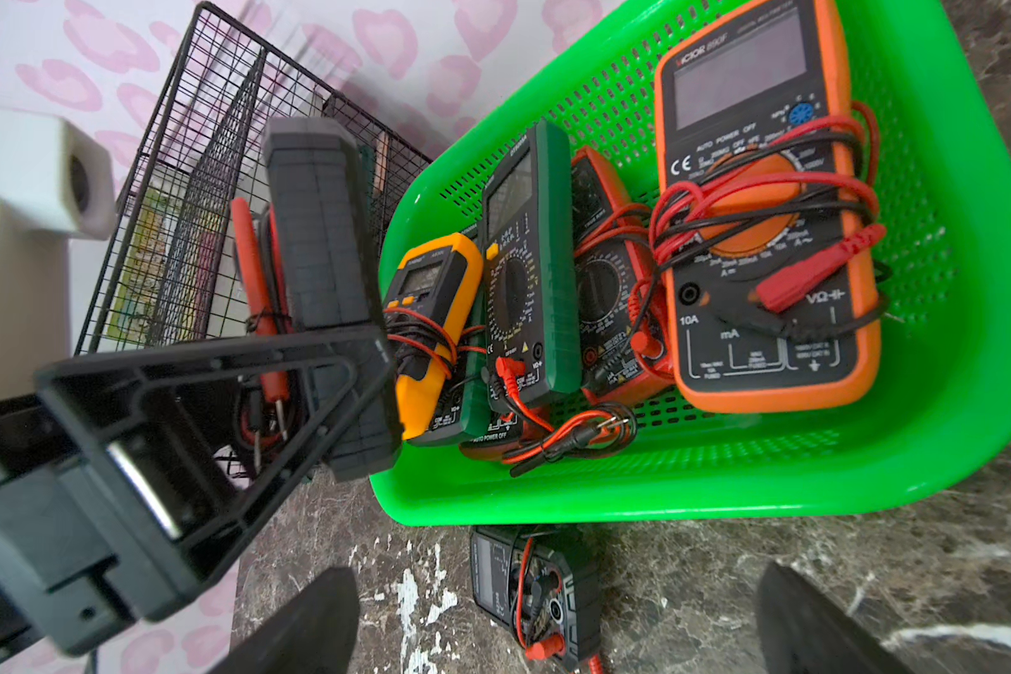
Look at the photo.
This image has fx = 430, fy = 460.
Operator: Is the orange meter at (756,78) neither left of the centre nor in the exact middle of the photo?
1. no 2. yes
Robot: 2.
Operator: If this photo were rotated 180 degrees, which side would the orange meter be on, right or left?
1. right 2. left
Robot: 2.
